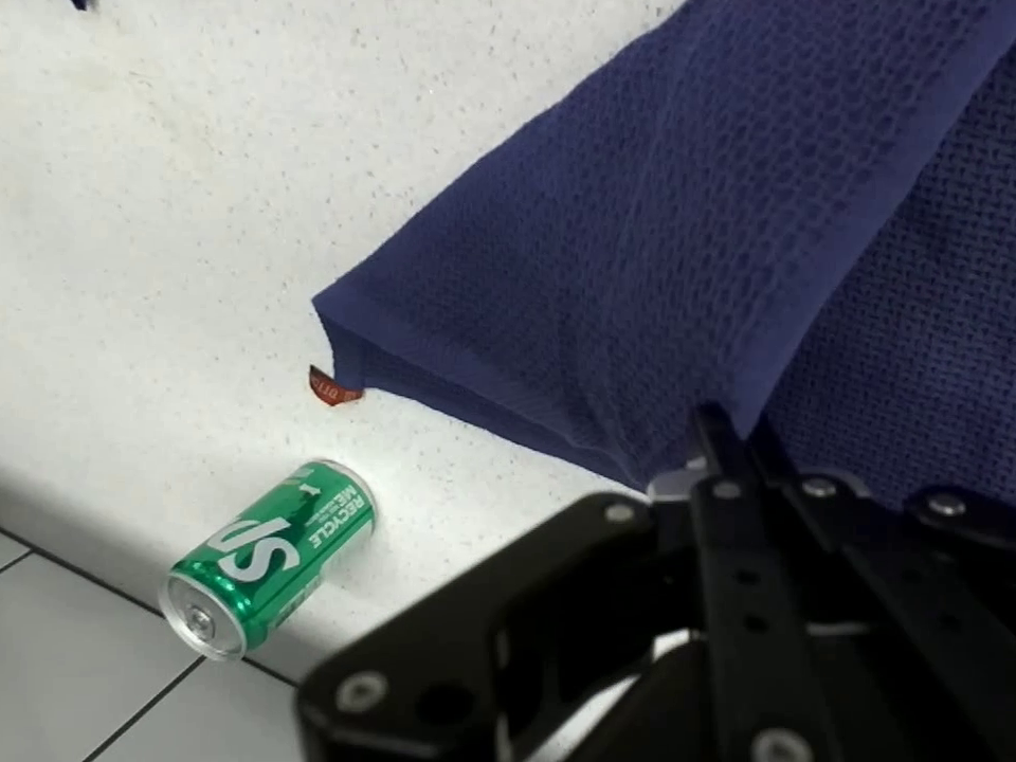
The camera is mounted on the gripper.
Would you mind estimating how wide the green can is?
A) 5.5 centimeters
B) 8.6 centimeters
Answer: A)
As seen in the photo, which lies farther from the camera: the counter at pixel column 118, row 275 or the green can?
A) the green can
B) the counter
Answer: B)
